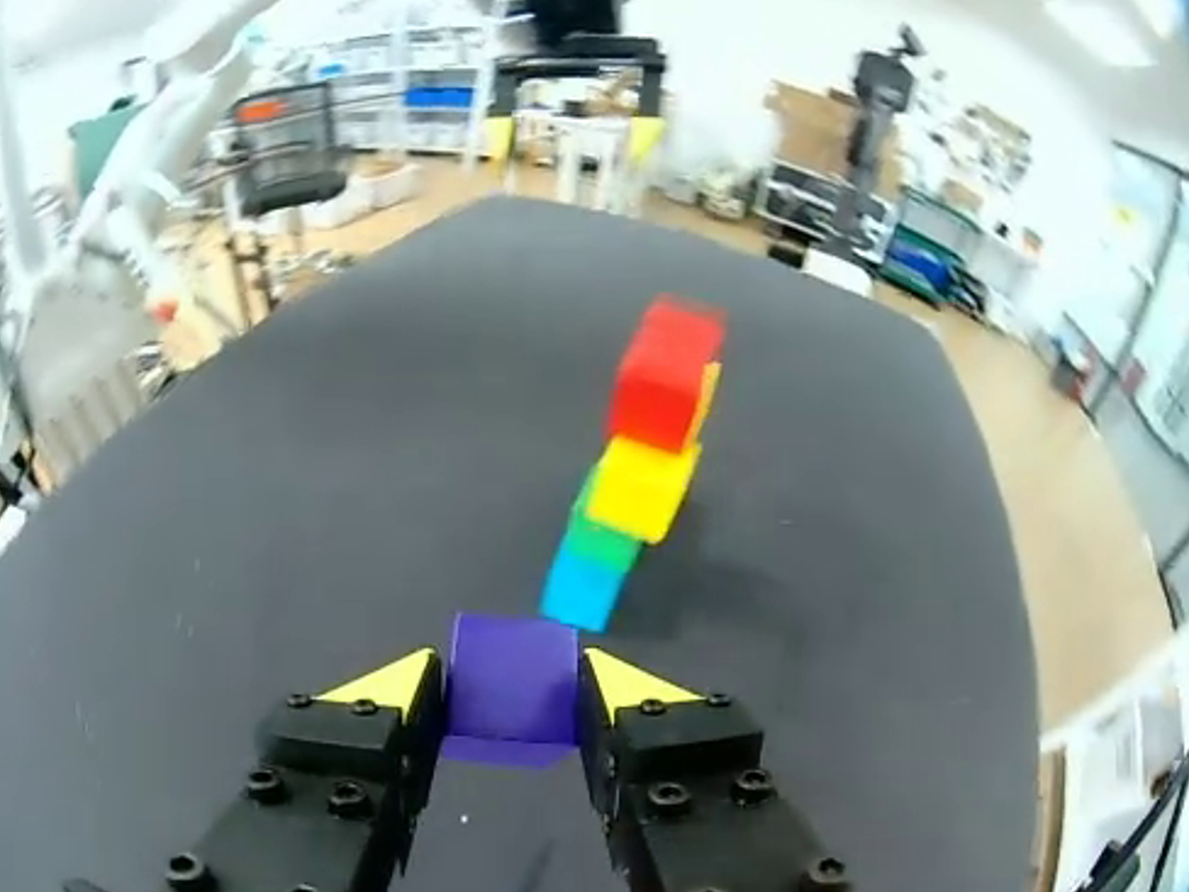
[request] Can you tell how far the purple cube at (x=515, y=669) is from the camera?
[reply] 4.1 in
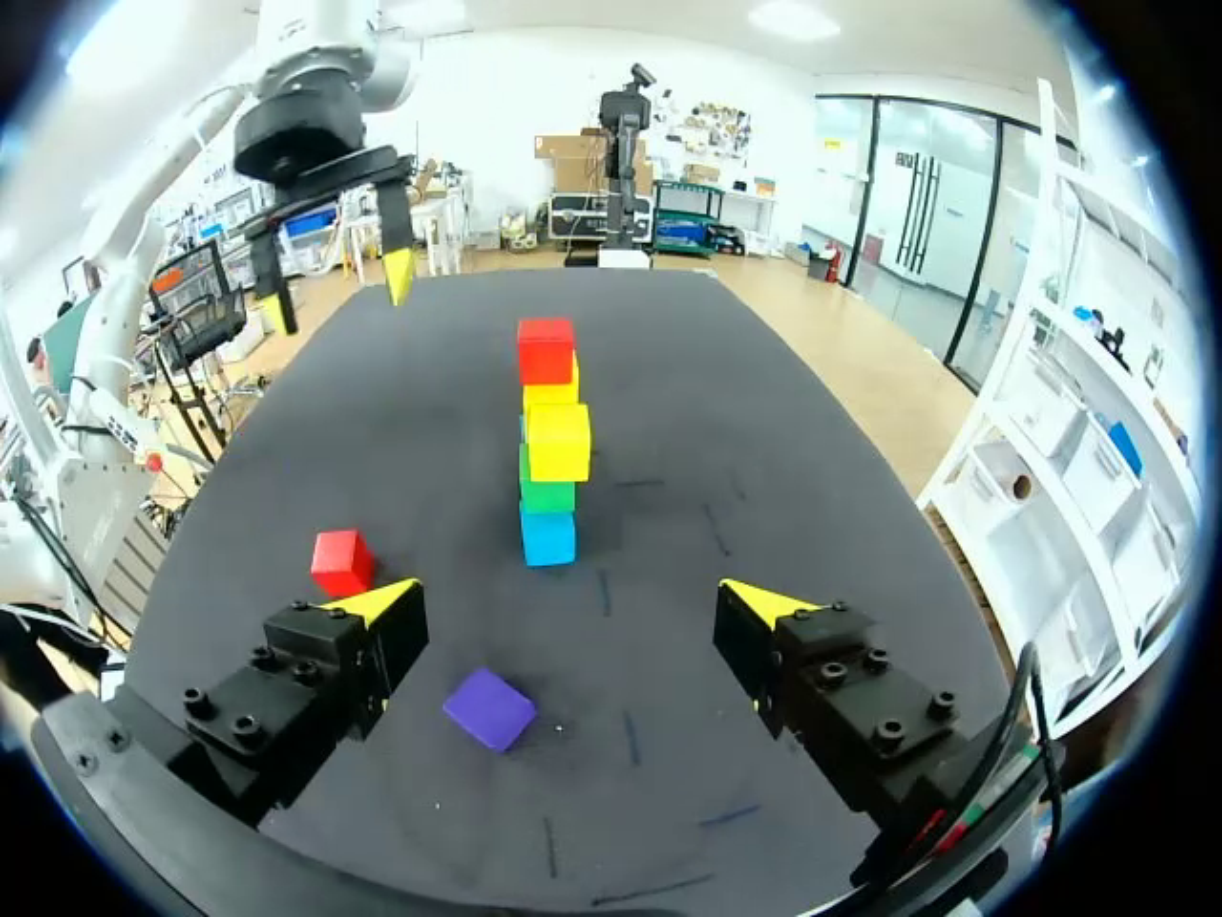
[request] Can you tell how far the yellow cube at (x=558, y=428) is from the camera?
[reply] 7.9 in
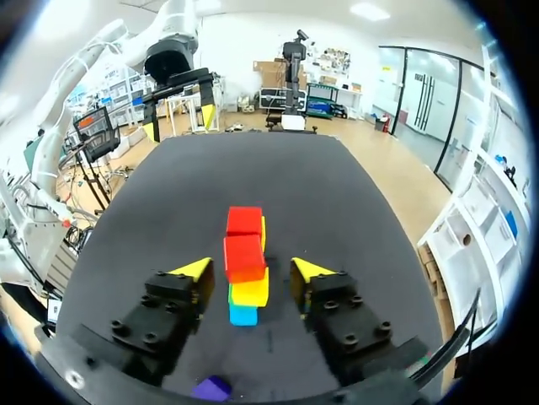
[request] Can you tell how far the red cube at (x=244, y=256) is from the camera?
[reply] 5.1 in
